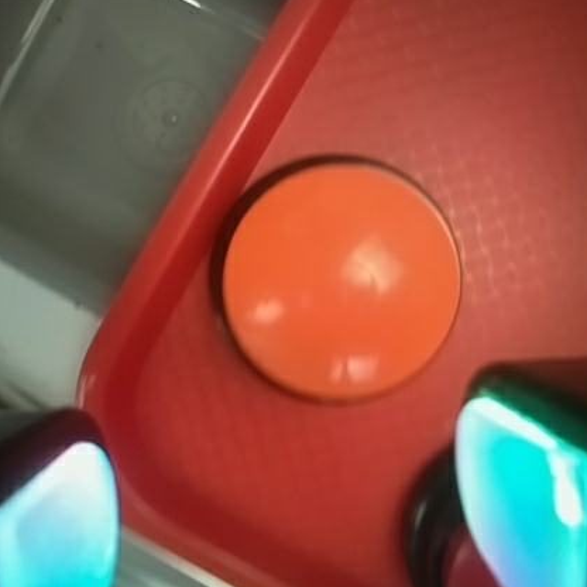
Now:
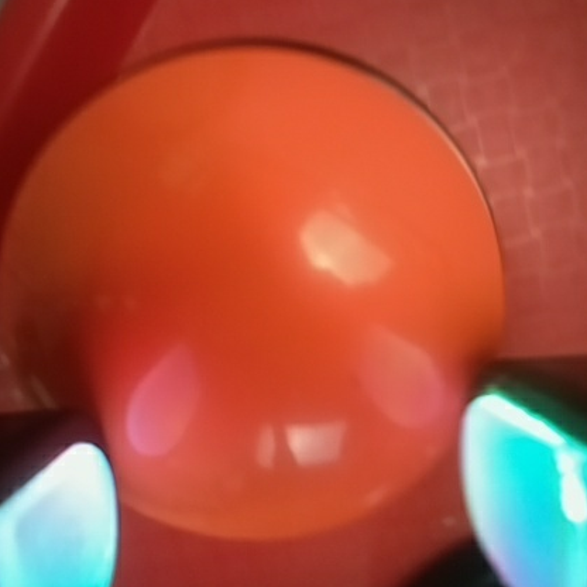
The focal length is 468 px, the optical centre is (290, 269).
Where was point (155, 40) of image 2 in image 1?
[271, 157]
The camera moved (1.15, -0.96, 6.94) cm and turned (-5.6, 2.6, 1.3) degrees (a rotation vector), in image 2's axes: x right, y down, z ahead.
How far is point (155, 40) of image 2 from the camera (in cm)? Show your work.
Match in image 1: (271, 157)
Lens distortion: small
Corrected for the turn = (271, 157) rotated by (5.6, -2.6, -1.3) degrees = (246, 108)
Parallax in x = 246 - 155 = 91 px
Pixels from centre = 246 - 290 = -44 px
Depth = (focal length * move right - pixels from centre * move ahead) / parallax = (468 * 1.15 - (-44) * 6.94) / 91 = (538.2 - (-305.36)) / 91 = 843.56 / 91 = 9.3 cm
